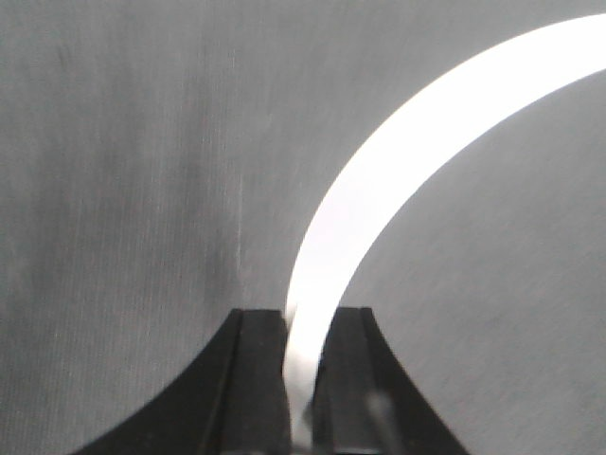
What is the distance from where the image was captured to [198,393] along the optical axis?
0.261 ft

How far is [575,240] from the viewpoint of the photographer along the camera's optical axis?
0.303 metres

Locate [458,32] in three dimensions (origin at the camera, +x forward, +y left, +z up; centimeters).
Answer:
(32.9, -11.7, 12.1)

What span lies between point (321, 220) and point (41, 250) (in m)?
0.228

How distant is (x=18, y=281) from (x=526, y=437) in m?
0.304

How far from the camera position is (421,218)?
294mm

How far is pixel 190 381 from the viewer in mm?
83

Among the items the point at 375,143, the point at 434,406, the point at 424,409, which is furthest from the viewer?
the point at 434,406

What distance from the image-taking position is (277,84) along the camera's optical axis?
306 millimetres

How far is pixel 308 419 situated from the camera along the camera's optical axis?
0.093 m

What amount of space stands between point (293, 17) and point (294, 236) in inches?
5.91

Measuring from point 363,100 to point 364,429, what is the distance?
0.857 feet

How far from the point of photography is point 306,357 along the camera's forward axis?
0.093 meters

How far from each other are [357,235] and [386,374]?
27 millimetres

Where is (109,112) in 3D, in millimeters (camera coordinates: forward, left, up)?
(292, 113, 58)

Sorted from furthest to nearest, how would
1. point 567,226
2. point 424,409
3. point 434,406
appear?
point 567,226 > point 434,406 > point 424,409

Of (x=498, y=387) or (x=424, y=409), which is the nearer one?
(x=424, y=409)

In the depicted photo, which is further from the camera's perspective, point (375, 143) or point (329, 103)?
point (329, 103)

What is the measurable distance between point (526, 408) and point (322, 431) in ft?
0.815

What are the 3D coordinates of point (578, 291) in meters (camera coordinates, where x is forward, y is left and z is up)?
(0.295, -0.180, -0.054)

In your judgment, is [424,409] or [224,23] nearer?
[424,409]

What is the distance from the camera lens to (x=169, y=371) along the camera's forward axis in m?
0.263

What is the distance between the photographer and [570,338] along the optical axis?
28.7cm
